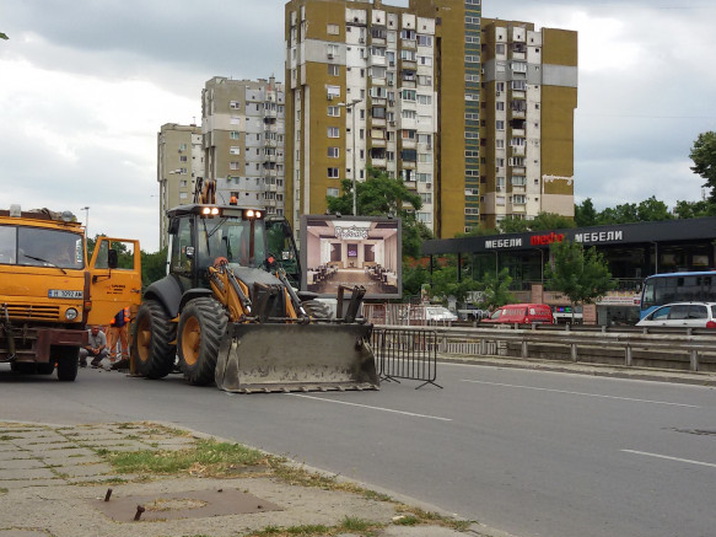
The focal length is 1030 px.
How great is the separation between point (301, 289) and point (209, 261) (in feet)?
6.45

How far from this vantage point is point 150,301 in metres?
19.5

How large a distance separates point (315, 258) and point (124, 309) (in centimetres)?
1429

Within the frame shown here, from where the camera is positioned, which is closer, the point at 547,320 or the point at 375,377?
the point at 375,377

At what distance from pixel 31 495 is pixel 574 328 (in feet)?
101

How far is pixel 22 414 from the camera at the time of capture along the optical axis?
41.1 feet

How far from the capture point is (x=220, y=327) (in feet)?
54.2

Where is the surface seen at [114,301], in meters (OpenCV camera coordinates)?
(-6.34, 0.86, 26.97)

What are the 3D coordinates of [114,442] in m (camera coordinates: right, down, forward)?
(-2.23, 1.60, 9.50)

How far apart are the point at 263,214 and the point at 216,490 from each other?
39.1 feet

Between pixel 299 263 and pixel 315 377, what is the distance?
3.27 metres

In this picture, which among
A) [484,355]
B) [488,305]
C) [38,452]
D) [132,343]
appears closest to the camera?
[38,452]

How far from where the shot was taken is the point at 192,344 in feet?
57.5

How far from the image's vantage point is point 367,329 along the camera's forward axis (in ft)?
55.3

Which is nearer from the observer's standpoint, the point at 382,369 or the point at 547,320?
the point at 382,369

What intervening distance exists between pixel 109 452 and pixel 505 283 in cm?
5518

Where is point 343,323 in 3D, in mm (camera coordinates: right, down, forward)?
(-235, 888, 16557)

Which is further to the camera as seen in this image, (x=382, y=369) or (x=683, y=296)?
(x=683, y=296)

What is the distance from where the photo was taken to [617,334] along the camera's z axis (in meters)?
25.8

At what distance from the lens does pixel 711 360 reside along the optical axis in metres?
22.0

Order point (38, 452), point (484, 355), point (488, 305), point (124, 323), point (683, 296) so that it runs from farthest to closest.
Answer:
point (488, 305)
point (683, 296)
point (484, 355)
point (124, 323)
point (38, 452)

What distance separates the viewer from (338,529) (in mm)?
6010

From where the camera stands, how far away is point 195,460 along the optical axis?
8334 millimetres
